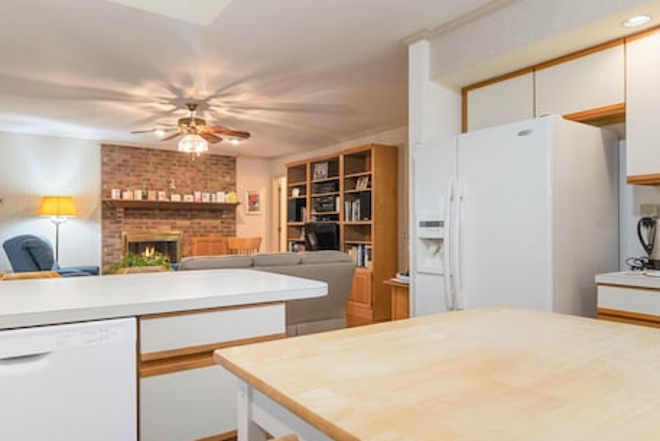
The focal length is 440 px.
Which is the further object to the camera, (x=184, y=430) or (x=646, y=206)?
(x=646, y=206)

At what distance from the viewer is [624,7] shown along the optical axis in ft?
7.73

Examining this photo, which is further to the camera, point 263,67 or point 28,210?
point 28,210

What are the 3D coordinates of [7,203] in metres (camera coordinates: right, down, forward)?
(-4.47, -0.25, 5.68)

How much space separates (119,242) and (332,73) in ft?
14.4

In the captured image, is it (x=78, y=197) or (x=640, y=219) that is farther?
(x=78, y=197)

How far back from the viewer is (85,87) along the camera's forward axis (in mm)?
3904

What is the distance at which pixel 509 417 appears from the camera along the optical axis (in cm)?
62

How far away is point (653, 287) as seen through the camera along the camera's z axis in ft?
7.11

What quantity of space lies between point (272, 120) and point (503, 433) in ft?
16.5

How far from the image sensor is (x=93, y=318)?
120 centimetres

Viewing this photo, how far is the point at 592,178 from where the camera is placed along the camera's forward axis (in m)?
2.64

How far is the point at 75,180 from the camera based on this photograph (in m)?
6.14

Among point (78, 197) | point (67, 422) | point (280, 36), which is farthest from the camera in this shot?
point (78, 197)

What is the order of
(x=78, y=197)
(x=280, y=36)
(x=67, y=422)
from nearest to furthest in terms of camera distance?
(x=67, y=422) → (x=280, y=36) → (x=78, y=197)

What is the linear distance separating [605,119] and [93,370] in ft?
9.59

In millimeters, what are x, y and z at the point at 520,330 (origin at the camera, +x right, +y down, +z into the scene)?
(465, 274, 1134)

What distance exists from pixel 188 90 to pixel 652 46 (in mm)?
3359

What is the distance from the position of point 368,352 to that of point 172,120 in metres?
4.94

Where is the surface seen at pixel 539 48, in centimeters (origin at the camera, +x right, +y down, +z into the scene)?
(118, -97, 275)

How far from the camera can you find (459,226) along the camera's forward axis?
2696 mm

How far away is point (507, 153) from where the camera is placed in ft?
8.33

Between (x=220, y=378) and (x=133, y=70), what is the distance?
9.83 ft
